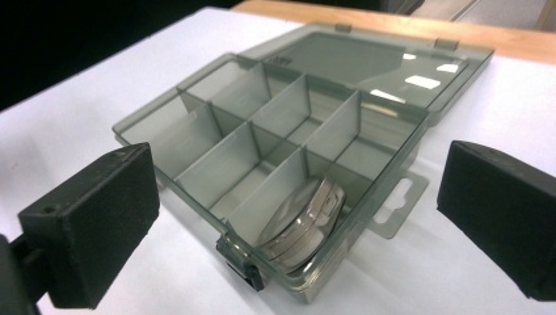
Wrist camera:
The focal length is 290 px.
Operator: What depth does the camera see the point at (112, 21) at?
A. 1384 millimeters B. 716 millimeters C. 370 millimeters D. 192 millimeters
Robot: B. 716 millimeters
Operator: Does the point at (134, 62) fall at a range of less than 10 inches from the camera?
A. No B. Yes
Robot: A. No
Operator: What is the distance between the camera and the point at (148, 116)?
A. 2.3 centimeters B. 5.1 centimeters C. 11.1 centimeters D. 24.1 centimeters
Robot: D. 24.1 centimeters
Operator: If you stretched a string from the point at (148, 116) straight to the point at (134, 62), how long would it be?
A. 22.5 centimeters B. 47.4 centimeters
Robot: A. 22.5 centimeters
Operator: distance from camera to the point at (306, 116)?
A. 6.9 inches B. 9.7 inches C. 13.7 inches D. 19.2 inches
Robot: B. 9.7 inches
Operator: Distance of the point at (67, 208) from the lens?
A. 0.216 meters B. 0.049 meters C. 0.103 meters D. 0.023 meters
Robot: B. 0.049 meters
